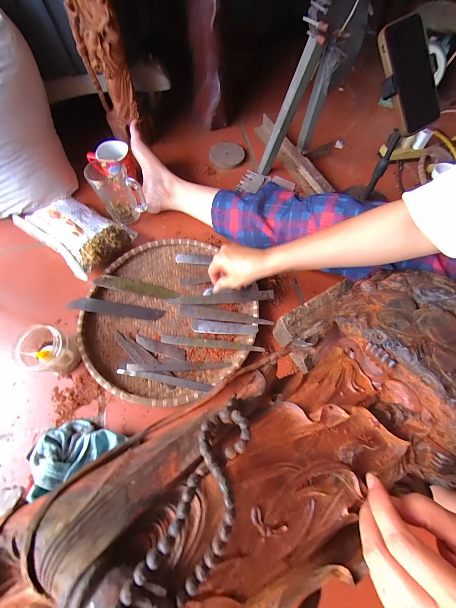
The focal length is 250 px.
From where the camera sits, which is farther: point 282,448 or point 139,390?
point 139,390

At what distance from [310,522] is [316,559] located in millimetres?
24

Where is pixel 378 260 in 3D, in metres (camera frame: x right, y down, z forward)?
(0.210, -0.061, 0.346)

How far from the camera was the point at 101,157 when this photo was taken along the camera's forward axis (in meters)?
0.610

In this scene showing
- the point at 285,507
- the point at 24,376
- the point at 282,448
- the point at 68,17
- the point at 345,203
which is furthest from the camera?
the point at 68,17

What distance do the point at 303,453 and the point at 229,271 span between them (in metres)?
0.272

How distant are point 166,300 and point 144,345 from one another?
3.91 inches

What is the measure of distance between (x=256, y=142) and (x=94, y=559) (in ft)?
2.806

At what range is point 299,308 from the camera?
428 mm

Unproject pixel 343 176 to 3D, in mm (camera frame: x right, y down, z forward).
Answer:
(310, -343, 657)

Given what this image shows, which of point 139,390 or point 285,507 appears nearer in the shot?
point 285,507

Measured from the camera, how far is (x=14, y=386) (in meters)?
0.468

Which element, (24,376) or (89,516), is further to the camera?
(24,376)

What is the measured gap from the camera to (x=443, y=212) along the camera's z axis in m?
0.269

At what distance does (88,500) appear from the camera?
7.52 inches

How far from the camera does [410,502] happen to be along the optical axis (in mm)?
190

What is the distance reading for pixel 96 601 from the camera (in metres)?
0.152

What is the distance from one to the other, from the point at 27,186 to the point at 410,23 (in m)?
0.789

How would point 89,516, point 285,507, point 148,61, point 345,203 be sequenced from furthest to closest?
point 148,61 > point 345,203 > point 285,507 > point 89,516

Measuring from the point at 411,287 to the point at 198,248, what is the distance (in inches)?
16.08

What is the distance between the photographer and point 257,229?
498 millimetres

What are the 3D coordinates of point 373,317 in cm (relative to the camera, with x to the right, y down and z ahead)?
(16.2, 1.4, 27.9)

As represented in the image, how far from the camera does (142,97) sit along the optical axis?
0.750m
